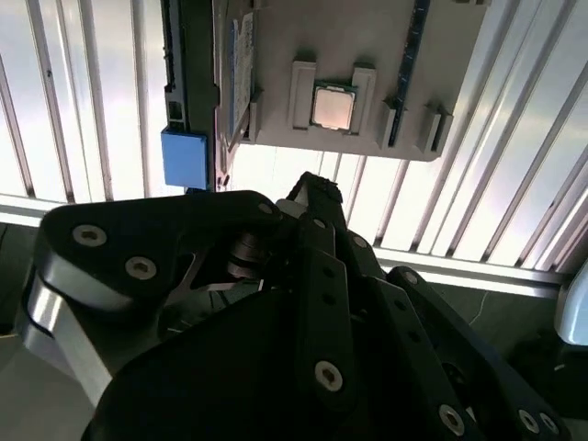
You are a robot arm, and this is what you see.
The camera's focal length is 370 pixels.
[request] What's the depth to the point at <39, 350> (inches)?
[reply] About 3.2 in
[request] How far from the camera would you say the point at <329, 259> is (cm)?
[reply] About 9.9 cm
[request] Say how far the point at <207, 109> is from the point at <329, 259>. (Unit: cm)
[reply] About 9.8 cm
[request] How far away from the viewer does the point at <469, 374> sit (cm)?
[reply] About 9.5 cm
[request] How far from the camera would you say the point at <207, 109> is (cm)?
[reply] About 16.1 cm
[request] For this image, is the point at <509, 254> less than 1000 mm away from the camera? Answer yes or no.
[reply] Yes
